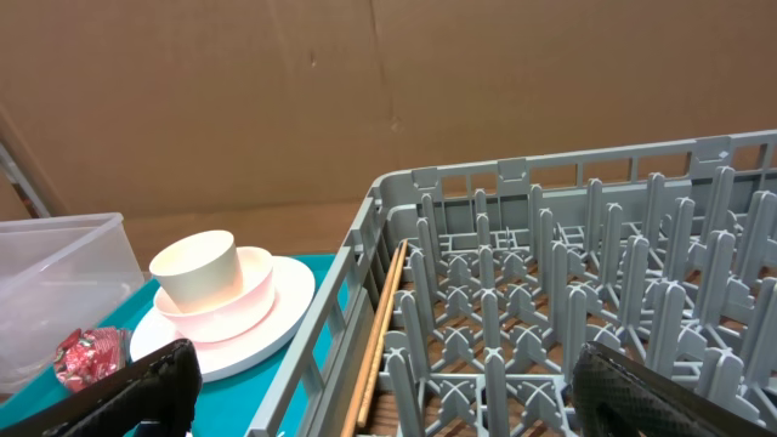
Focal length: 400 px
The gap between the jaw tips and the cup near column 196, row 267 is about 12 inches.
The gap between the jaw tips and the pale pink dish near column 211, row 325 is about 13 inches.
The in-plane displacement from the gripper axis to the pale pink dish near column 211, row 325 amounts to 6 inches left and 7 inches down.
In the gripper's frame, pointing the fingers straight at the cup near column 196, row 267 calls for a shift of 7 inches left and 5 inches down.
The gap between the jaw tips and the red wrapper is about 16 inches.
